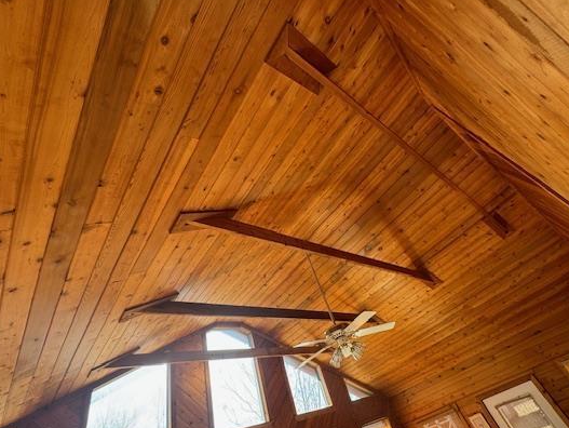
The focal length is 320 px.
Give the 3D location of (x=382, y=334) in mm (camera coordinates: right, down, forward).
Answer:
(1937, 2370, 5966)

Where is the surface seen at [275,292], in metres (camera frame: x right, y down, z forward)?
(-0.12, 1.25, 4.93)

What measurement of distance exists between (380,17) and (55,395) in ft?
18.1

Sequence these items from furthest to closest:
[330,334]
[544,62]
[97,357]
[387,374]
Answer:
[387,374] → [97,357] → [330,334] → [544,62]

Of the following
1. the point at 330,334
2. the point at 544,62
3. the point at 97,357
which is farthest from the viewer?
the point at 97,357

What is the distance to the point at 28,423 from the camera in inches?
160

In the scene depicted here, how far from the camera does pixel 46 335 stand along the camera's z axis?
2.52 meters

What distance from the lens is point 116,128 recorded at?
1.50 metres

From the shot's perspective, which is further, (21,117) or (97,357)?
(97,357)

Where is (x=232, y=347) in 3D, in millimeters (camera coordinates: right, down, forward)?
(-1028, 2703, 6298)

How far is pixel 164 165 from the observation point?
6.25 feet

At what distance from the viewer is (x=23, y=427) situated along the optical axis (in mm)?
4011

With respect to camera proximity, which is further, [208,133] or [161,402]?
[161,402]

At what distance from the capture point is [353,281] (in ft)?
16.2

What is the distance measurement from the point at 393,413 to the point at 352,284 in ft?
14.6

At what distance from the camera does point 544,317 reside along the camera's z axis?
16.5 feet

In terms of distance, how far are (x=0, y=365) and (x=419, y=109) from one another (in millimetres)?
4188

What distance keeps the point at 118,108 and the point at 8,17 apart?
442 millimetres

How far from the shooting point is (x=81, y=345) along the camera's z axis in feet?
10.3

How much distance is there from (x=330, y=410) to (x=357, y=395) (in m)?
1.04

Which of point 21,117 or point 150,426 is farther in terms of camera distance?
point 150,426

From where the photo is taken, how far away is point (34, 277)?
189 centimetres

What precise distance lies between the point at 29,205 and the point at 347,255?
118 inches
